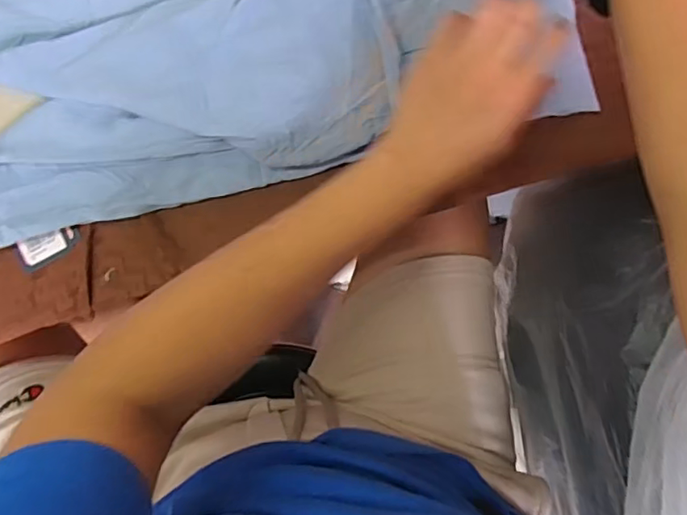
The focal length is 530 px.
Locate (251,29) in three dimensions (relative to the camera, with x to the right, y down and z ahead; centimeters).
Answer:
(-7.0, -17.5, 38.6)

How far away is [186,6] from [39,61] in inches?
4.86

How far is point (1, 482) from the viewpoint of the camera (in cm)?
24.3

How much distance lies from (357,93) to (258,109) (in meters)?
0.076

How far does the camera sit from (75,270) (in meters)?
0.429

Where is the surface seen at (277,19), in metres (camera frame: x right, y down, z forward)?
(-0.051, -0.182, 0.385)

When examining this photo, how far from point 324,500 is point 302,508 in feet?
0.051

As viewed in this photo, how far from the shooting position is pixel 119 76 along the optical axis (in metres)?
0.396

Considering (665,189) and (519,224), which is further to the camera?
(519,224)

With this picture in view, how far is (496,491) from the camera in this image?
497 mm

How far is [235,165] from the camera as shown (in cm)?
42.8

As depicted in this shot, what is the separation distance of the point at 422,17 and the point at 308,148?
0.131 m

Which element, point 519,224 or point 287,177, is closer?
point 287,177

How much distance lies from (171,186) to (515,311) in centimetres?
34.6

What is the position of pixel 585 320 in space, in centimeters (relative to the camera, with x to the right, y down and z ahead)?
(19.3, 4.6, 44.9)

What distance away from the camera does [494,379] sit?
0.549 metres

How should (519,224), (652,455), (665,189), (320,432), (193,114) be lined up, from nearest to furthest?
(665,189)
(652,455)
(193,114)
(320,432)
(519,224)

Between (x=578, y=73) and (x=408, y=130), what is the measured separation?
6.80 inches

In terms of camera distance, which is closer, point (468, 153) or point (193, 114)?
point (468, 153)

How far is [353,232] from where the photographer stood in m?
0.324

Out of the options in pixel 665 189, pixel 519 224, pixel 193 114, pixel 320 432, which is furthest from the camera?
pixel 519 224

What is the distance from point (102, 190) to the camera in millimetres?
412

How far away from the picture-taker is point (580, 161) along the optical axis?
436 mm
